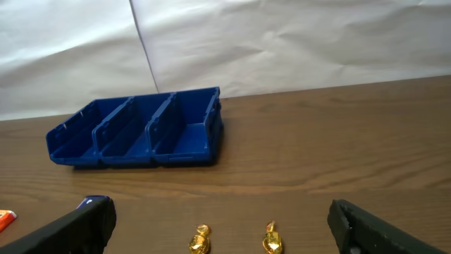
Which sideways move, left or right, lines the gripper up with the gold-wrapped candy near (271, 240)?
Right
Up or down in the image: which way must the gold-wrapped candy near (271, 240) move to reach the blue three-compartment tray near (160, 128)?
Up
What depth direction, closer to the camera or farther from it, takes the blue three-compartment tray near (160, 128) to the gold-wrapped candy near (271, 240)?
Closer
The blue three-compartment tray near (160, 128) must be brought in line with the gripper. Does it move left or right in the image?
Right
